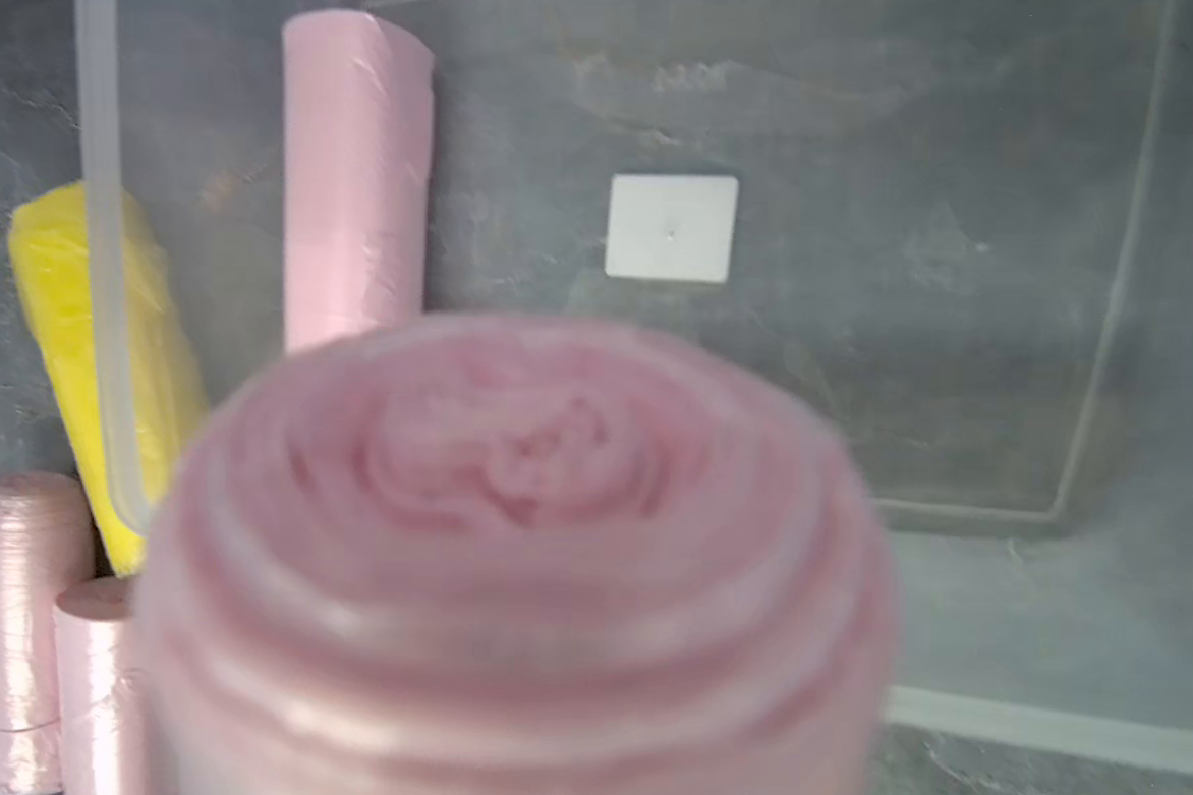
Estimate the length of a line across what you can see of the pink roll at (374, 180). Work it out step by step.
Real size ≈ 4.5 cm
Edge pixels: (285, 181), (426, 180)
Size in pixels = √((426 − 285)² + (181 − 180)²) = 141 px
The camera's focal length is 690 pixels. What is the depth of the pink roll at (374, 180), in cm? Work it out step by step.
Distance = focal length × real size / size in pixels = 690 × 4.5 / 141 = 22.0 cm
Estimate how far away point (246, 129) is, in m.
0.270
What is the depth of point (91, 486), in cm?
26.3
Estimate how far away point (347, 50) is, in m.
0.205
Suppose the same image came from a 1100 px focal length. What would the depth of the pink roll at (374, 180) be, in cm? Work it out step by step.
Distance = focal length × real size / size in pixels = 1100 × 4.5 / 141 = 35.1 cm
